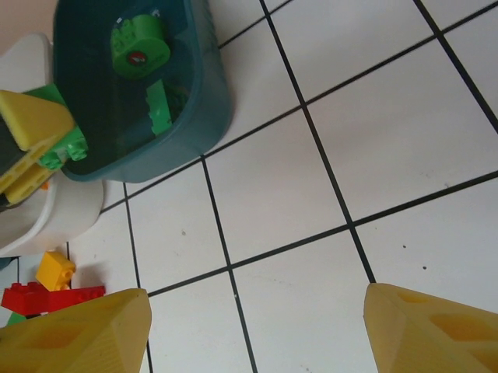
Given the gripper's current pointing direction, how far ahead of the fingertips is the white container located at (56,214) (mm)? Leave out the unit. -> 168
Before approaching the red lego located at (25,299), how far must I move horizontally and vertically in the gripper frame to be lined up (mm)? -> 234 left, 170 down
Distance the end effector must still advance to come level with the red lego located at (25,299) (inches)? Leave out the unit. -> 6.4
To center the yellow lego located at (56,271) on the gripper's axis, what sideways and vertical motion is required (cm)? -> 20.7 left, 15.0 down
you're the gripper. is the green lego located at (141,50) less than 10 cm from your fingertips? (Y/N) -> N
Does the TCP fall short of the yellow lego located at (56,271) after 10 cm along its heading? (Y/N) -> Y
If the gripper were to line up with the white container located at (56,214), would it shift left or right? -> left
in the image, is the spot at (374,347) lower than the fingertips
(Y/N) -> Y
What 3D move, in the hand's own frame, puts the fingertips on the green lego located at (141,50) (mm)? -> 110 left, 61 up, 263 forward
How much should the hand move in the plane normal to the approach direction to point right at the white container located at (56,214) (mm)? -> 176 left, 70 down
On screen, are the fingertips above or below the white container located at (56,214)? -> below
